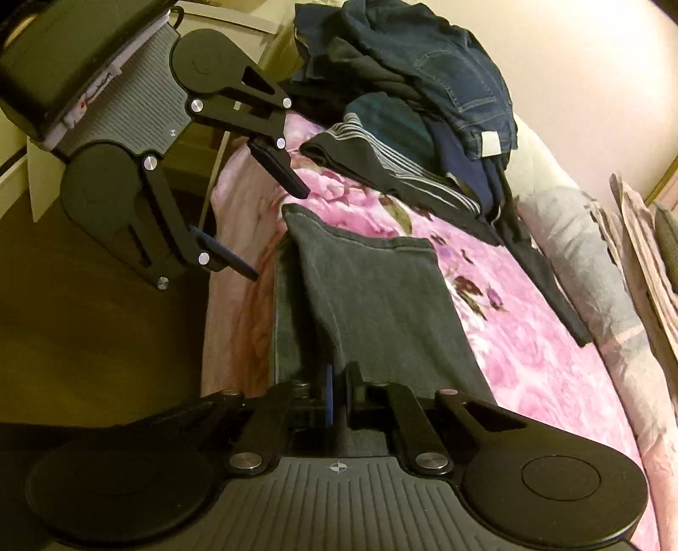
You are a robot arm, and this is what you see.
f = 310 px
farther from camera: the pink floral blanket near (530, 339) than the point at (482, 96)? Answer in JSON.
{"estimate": false}

